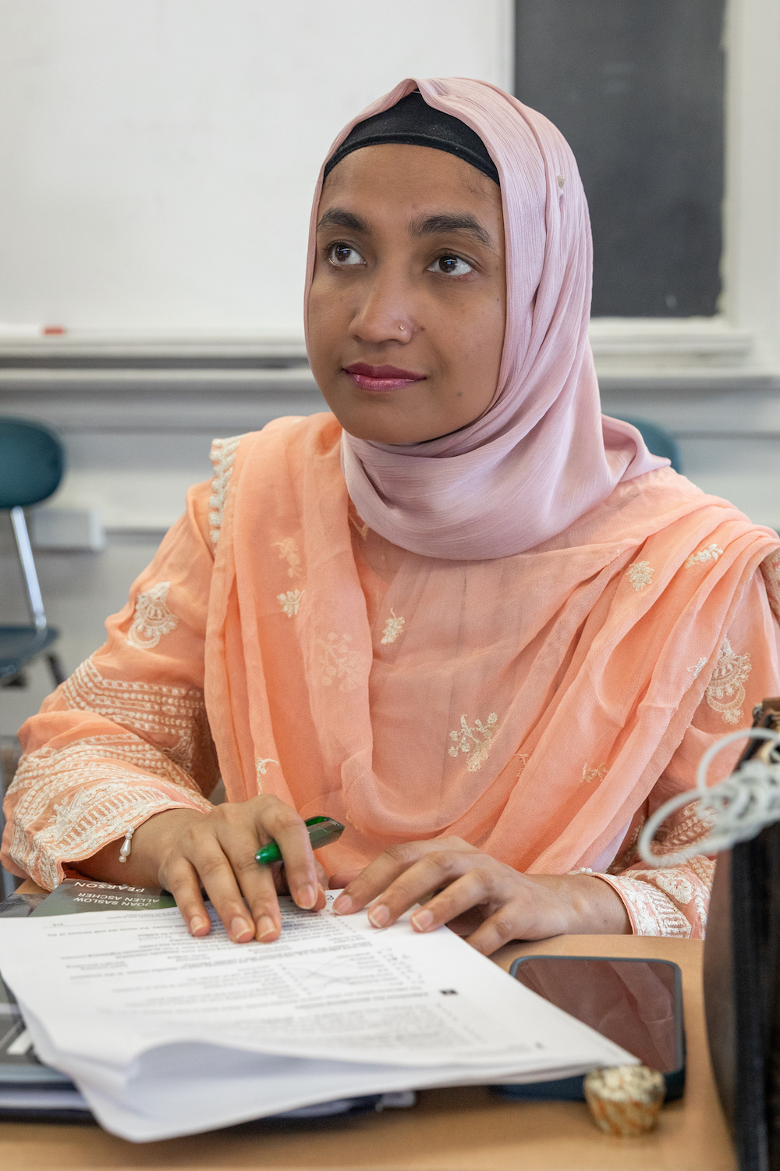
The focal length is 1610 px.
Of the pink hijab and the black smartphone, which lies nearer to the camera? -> the black smartphone
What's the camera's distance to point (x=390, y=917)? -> approx. 77.9 cm
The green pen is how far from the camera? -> approx. 86.3 cm
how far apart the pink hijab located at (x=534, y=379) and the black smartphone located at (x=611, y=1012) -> approx. 48.0 cm
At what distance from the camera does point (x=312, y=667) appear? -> approx. 108.7 cm
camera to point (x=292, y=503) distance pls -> approx. 117.4 cm
